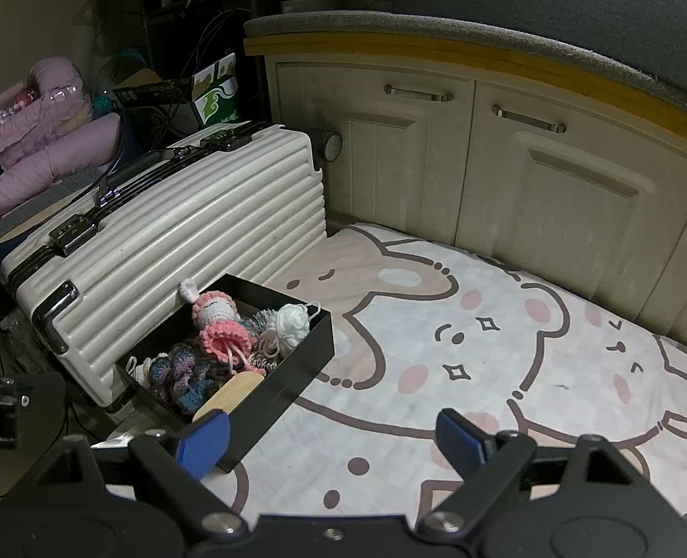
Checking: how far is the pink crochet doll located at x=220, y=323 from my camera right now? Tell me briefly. Roughly 39.3cm.
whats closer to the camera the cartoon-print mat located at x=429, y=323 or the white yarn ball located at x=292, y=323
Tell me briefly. The white yarn ball is closest.
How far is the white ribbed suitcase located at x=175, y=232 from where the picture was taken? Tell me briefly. It's about 40.7cm away.
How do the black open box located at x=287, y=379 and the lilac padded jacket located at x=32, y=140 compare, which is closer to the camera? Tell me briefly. The black open box is nearer.
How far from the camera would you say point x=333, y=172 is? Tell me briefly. About 68.5cm from the camera.
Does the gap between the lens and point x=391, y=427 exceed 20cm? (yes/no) yes
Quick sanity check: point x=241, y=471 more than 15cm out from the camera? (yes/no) yes
